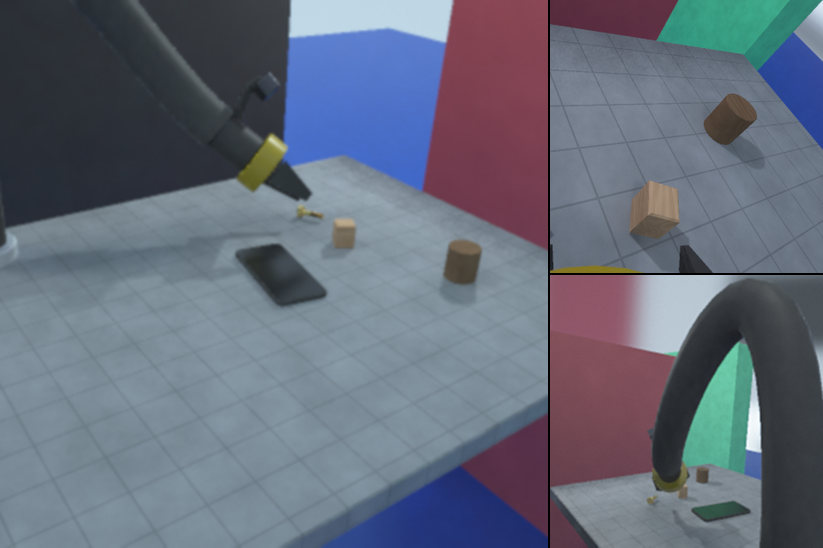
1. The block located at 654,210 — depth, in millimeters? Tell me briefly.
Looks like 191 mm.
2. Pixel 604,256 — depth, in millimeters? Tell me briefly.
Looks like 188 mm.
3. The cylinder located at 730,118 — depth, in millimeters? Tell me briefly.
Looks like 323 mm.
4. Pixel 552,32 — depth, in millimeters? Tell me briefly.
Looks like 306 mm.
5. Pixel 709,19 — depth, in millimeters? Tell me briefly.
Looks like 1229 mm.
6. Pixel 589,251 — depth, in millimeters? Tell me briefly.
Looks like 184 mm.
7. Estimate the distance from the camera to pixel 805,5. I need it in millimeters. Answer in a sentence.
I'd estimate 1062 mm.
